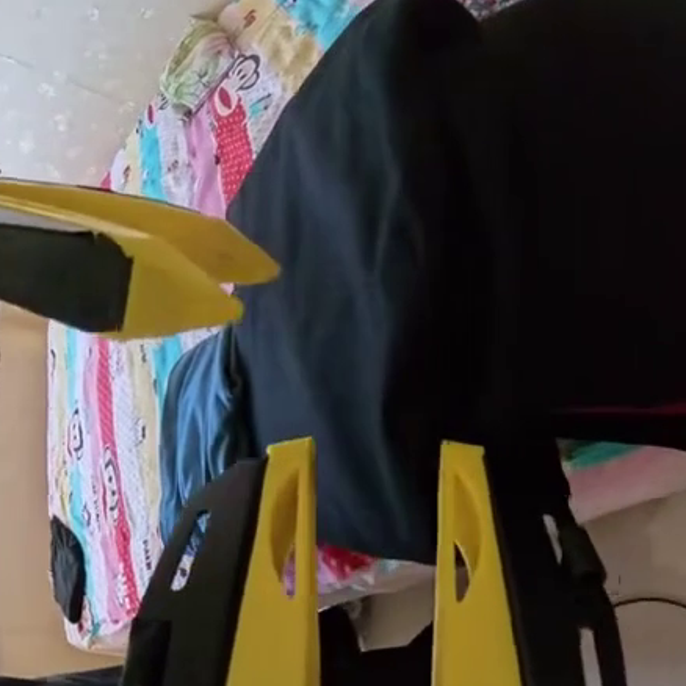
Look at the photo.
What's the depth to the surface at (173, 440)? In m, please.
0.592 m.
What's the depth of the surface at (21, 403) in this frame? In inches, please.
76.7 in.
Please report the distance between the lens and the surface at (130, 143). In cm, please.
161.5 cm.
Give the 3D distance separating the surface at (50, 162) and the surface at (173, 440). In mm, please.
1741 mm.
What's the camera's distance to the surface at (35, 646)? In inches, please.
53.4 in.
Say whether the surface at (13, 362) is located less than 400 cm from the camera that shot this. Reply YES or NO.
YES.
